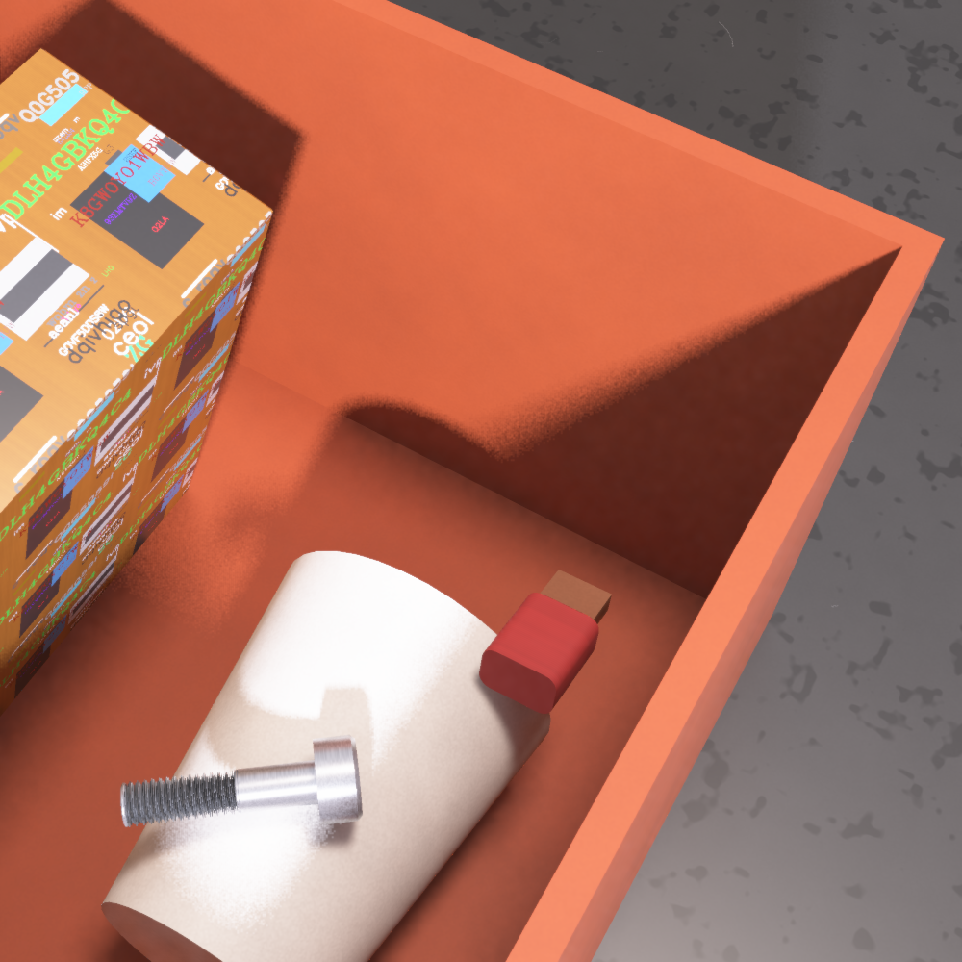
measured depth of pixel <270, 936>: 33 centimetres
distance from camera to the plug at <545, 643>: 35 centimetres
estimated depth of the bolt at <257, 789>: 33 centimetres
